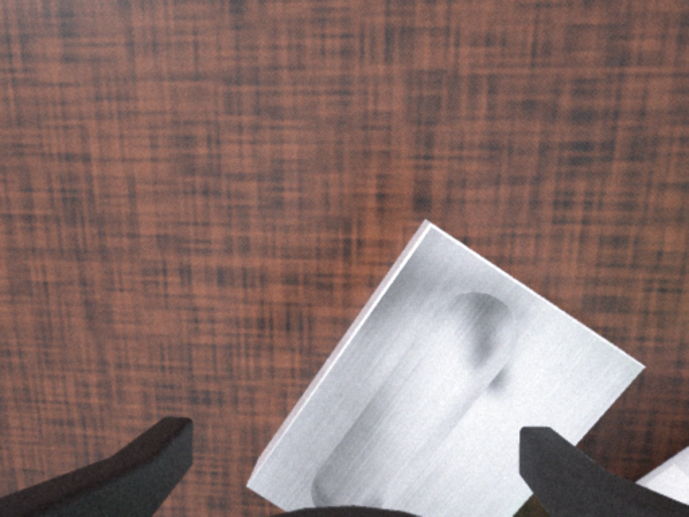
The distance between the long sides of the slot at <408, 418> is 1.1 inches.
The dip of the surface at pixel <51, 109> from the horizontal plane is 0°.
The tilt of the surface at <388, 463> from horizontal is 0°.
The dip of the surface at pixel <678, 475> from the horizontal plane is 80°.
